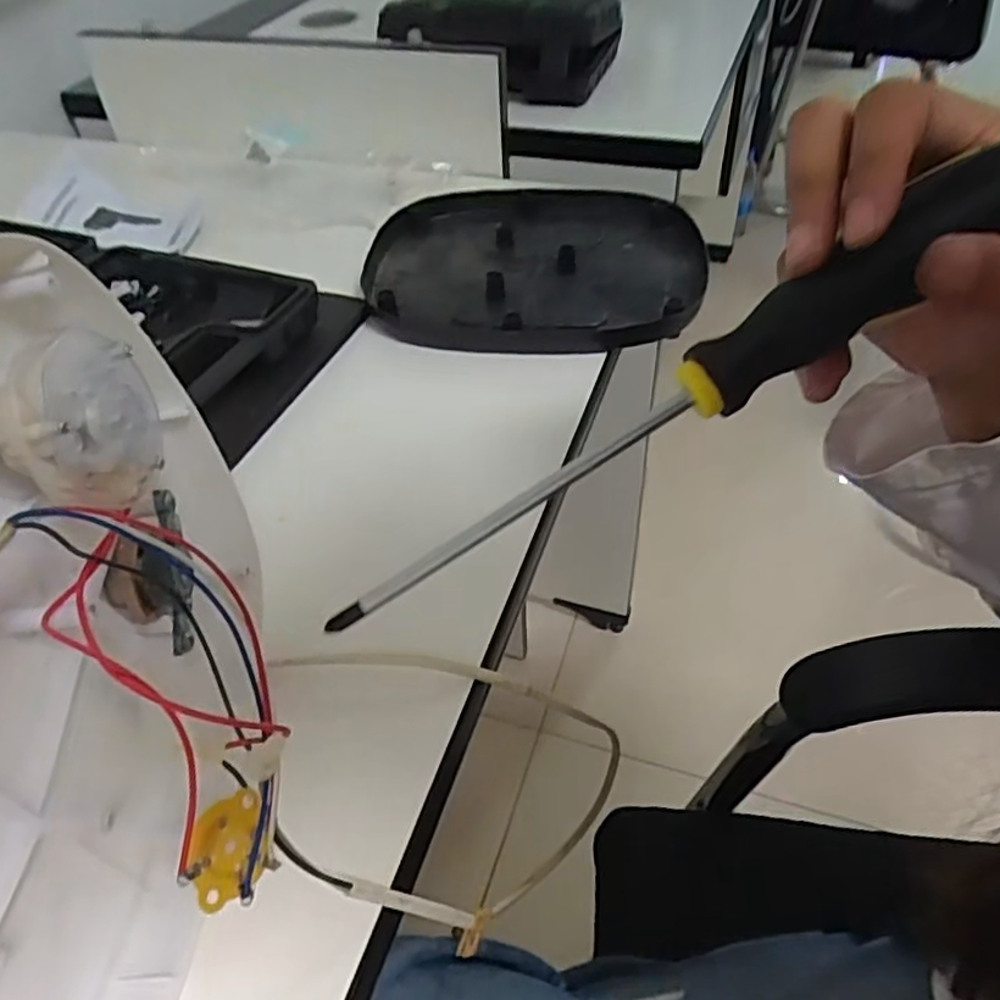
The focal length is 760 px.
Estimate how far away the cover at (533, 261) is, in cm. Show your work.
Edge pixels: (363, 270), (708, 270)
True size ≈ 23.9 cm
Size in pixels = 708 − 363 = 345 px
Distance = focal length × true size ÷ size in pixels = 760 × 23.9 ÷ 345 = 52.6 cm
